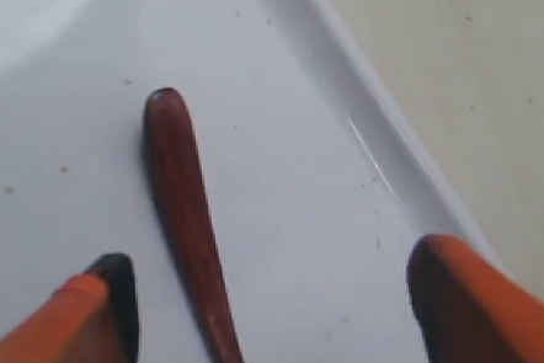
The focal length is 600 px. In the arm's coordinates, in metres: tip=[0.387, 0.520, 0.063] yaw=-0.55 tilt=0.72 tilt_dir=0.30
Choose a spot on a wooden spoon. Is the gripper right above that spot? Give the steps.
Wooden spoon: pixel (185, 192)
Going straight down, the gripper lands at: (153, 275)
Gap right in the image ≈ 0.005 m
Gap up in the image ≈ 0.024 m
Image right, in the arm's axes = (cos(yaw), sin(yaw)) = (cos(-0.55), sin(-0.55)) = (0.853, -0.523)
Image up, in the arm's axes = (-sin(yaw), cos(yaw)) = (0.523, 0.853)
Move = gap right × image right + gap up × image up = 0.005 × (0.853, -0.523) + 0.024 × (0.523, 0.853) = (0.017, 0.018) m
Target = tip + move = (0.387, 0.520) + (0.017, 0.018) = (0.404, 0.538) m
Distance to move = √(0.017² + 0.018²) = 0.025 m
Lined up (within 0.02 m)? 0.025 ≥ 0.02, so no
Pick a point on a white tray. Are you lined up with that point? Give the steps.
White tray: pixel (30, 44)
Going straight down, the gripper lands at: (153, 275)
Gap right in the image ≈ -0.039 m
Gap up in the image ≈ 0.065 m
Image right, in the arm's axes = (cos(yaw), sin(yaw)) = (cos(-0.55), sin(-0.55)) = (0.853, -0.523)
Image up, in the arm's axes = (-sin(yaw), cos(yaw)) = (0.523, 0.853)
Move = gap right × image right + gap up × image up = -0.039 × (0.853, -0.523) + 0.065 × (0.523, 0.853) = (0.001, 0.076) m
Target = tip + move = (0.387, 0.520) + (0.001, 0.076) = (0.388, 0.596) m
Distance to move = √(0.001² + 0.076²) = 0.076 m
Lined up (within 0.02 m)? 0.076 ≥ 0.02, so no
